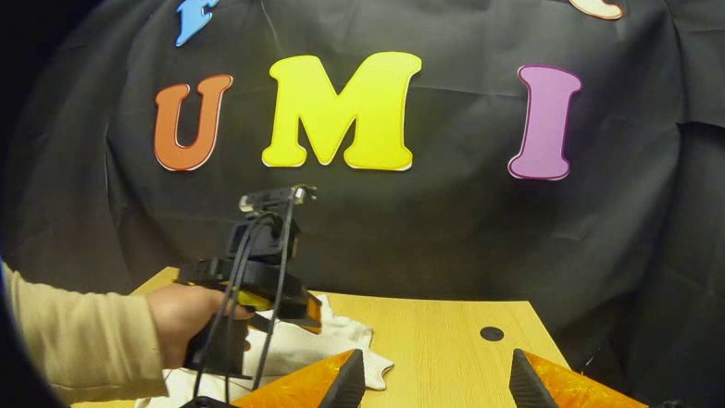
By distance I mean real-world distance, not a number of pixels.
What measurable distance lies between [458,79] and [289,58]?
435 mm

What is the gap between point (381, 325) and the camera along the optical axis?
63.4 cm

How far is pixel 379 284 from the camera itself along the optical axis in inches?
30.36

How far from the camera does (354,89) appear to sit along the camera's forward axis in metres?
0.685

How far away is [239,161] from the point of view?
2.485 feet

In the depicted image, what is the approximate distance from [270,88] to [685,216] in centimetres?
115.4

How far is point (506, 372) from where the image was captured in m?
0.443

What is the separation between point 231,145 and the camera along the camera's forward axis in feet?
2.469

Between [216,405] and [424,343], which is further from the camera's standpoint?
[424,343]

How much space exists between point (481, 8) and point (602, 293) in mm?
1007

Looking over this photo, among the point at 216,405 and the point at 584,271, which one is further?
the point at 584,271

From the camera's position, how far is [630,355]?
492 millimetres

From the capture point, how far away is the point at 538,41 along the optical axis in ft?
1.855

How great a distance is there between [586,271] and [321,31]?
105.2 cm

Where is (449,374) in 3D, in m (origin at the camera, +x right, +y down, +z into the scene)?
(0.146, 0.361, 0.459)

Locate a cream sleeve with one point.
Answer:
[83,342]

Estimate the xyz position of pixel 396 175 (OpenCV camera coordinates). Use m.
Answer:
(0.080, -0.078, 0.709)

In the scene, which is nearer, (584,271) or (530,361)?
(530,361)
